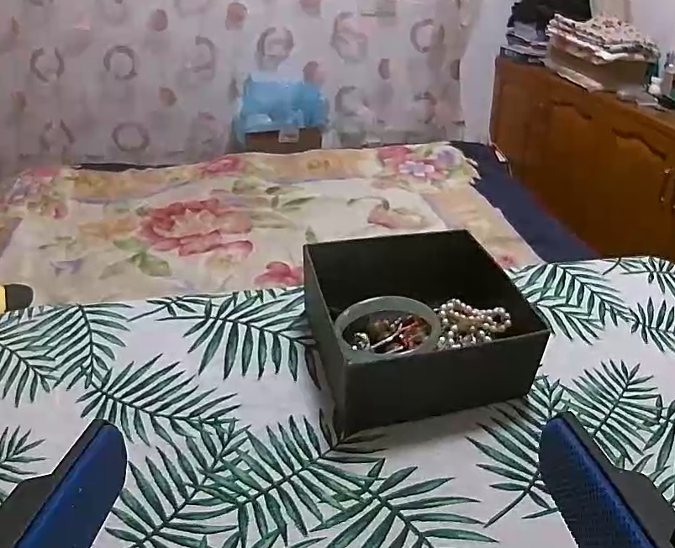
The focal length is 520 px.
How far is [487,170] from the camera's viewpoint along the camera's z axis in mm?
1451

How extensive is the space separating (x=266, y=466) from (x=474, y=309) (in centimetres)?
17.8

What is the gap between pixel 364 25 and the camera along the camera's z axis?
197.5 centimetres

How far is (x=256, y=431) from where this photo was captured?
0.295m

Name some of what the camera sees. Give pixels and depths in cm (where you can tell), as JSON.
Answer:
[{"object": "pearl necklace", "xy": [471, 322]}, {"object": "black open box", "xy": [450, 387], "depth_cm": 29.2}, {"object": "grey-green bangle", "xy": [386, 309]}, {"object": "floral blanket", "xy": [235, 215], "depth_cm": 119.5}, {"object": "wooden cabinet", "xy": [662, 182], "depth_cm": 132.1}, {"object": "leaf-print cloth", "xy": [252, 545], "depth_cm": 23.1}]

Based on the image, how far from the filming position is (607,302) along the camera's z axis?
1.352 feet

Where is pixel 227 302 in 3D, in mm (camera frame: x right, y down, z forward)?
(-87, 22, 402)

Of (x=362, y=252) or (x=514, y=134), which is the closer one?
(x=362, y=252)

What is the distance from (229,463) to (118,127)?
201.7 centimetres

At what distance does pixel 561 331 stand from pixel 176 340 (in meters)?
0.293

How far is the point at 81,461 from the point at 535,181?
2.166 metres

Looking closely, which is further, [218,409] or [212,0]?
[212,0]

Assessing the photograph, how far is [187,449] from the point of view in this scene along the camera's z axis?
0.282 metres

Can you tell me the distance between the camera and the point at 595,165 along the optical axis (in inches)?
64.06

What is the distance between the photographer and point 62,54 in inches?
68.56

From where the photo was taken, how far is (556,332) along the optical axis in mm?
375

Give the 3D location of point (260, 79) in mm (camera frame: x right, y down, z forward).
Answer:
(-319, -805, 2020)

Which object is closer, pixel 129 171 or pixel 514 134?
pixel 129 171
